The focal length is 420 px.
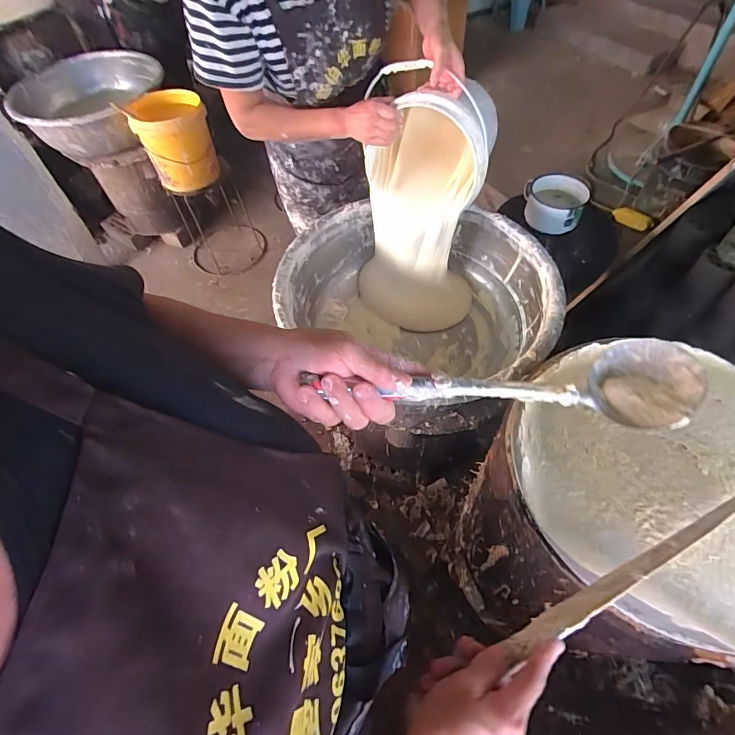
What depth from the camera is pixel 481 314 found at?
106.6 cm

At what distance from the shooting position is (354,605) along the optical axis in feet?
1.194

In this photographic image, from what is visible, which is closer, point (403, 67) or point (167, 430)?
point (167, 430)

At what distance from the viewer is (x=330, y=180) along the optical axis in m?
1.137

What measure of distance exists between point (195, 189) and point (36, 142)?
0.667 metres

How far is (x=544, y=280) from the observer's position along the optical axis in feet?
2.865

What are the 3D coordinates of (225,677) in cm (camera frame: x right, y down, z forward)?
(-7.9, 17.3, 23.4)

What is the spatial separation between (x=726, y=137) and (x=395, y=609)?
2.083m

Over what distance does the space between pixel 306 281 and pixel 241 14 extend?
47.7cm

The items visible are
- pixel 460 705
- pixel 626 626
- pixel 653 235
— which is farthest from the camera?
pixel 653 235

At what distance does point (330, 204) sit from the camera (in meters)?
1.189

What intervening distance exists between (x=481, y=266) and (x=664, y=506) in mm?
718

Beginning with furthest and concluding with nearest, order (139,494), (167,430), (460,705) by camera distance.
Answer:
1. (460,705)
2. (167,430)
3. (139,494)

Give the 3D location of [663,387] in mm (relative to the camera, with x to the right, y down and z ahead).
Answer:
(282, 19, 400)

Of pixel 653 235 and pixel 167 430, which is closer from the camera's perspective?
pixel 167 430

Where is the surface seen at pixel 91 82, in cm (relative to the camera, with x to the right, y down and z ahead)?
(-115.8, -119.3, 175.9)

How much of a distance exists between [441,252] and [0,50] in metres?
2.008

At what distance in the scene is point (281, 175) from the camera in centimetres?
112.9

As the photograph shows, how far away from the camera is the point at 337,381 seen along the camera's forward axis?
1.052 ft

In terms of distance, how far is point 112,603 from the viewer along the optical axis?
0.187 m

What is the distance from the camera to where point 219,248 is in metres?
2.011

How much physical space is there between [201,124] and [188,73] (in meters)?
0.590

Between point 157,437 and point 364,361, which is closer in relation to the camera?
point 157,437
